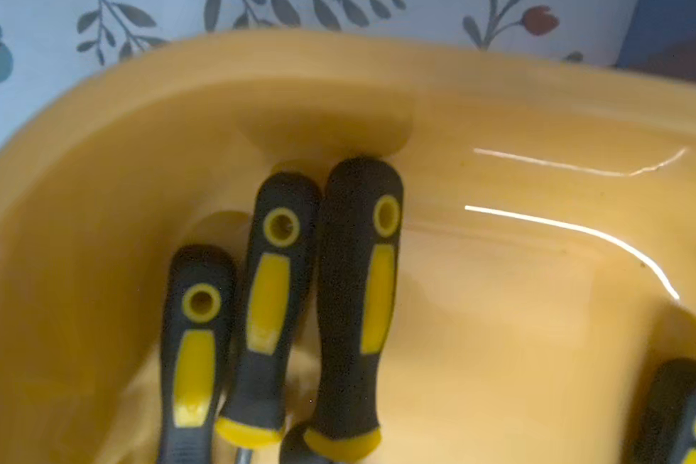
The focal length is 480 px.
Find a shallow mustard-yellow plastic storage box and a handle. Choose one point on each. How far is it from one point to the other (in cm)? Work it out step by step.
Shallow mustard-yellow plastic storage box: at (635, 221), depth ≈ 11.3 cm
Handle: at (195, 333), depth ≈ 10.7 cm
Difference in the image plane ≈ 10.5 cm
Depth difference = 11.3 − 10.7 = 0.6 cm
Distance = √(difference in the image plane² + depth difference²) = √(10.5² + 0.6²) = 10.5 cm
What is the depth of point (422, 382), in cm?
12.3
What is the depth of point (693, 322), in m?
0.12
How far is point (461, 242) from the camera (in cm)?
12.0
